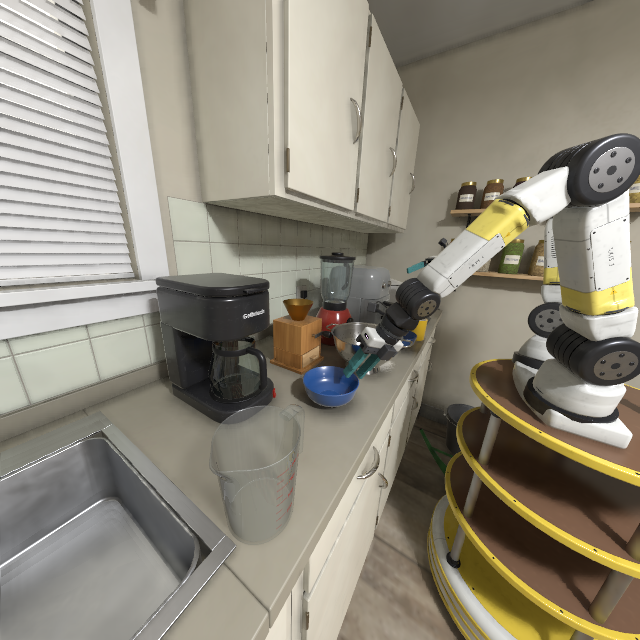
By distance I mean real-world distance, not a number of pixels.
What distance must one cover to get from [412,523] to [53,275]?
1.667 metres

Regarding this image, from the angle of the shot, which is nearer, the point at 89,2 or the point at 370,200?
the point at 89,2

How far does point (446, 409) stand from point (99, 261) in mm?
1959

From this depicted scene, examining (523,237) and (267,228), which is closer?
(267,228)

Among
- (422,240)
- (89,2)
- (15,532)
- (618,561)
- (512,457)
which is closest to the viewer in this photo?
(15,532)

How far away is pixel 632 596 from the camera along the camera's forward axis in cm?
63.6

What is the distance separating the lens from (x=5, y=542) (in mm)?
418

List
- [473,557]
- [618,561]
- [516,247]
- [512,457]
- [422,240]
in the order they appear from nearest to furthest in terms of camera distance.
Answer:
1. [618,561]
2. [512,457]
3. [473,557]
4. [516,247]
5. [422,240]

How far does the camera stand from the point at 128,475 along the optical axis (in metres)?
0.445

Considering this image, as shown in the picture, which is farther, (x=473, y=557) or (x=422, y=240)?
(x=422, y=240)

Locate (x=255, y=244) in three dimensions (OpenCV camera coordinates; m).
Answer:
(-0.255, -0.299, 0.940)

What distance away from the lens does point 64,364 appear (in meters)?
0.539

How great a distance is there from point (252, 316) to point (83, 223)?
444 millimetres

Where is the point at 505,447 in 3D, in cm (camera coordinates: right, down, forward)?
(63.6, 43.7, 81.5)

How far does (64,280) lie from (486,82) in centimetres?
210.8

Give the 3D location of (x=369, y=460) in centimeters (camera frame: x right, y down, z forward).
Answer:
(14.0, 39.6, 67.0)

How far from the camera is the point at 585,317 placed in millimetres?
500

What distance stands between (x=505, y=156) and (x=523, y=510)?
1697 mm

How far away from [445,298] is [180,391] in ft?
5.522

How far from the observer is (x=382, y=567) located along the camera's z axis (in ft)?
3.348

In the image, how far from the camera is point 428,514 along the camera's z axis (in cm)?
123.4

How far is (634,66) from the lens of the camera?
107.1 cm

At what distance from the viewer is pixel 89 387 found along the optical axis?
577 millimetres
